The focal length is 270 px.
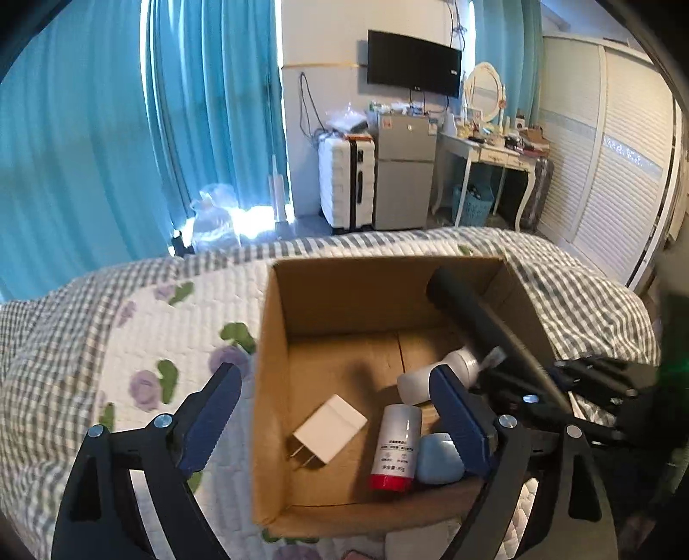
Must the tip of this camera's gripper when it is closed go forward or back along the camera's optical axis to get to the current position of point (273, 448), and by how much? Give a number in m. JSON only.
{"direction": "forward", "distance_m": 0.020}

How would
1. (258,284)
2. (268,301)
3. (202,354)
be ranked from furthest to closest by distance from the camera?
(258,284)
(202,354)
(268,301)

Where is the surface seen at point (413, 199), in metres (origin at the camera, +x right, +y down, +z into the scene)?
(0.539, -0.648, 1.656)

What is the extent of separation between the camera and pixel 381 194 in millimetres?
1599

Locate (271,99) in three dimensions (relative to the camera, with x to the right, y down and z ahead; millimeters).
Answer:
(-433, -1367, 1449)

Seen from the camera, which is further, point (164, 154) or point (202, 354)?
point (164, 154)

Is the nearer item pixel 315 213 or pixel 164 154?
pixel 164 154

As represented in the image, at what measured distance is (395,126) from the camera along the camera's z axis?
1.31 metres

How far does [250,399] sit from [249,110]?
192.5 cm

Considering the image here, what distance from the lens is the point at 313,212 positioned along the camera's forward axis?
2.03 metres

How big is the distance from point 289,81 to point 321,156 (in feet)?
2.00

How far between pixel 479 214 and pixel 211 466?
6.793 feet

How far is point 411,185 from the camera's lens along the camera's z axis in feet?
5.20

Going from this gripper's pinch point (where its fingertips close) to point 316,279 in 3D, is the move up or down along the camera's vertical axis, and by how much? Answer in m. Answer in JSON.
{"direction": "up", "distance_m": 0.047}

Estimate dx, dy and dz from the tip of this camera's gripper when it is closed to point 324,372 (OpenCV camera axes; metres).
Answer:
(-0.009, 0.042, 0.126)

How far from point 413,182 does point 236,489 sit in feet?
5.83

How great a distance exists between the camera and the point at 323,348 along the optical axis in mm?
274

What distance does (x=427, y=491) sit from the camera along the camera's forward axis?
0.558ft

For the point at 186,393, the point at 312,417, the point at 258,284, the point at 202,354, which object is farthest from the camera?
the point at 258,284

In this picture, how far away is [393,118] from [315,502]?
5.528ft

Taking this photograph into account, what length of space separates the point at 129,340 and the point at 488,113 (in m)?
2.44

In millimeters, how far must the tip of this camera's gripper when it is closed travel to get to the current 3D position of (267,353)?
54

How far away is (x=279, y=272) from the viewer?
0.681 ft

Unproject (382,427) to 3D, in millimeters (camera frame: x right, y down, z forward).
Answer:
(41, 112, 203)

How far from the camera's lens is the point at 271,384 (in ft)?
0.55

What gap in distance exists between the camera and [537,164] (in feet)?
4.79

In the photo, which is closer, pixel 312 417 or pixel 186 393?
pixel 312 417
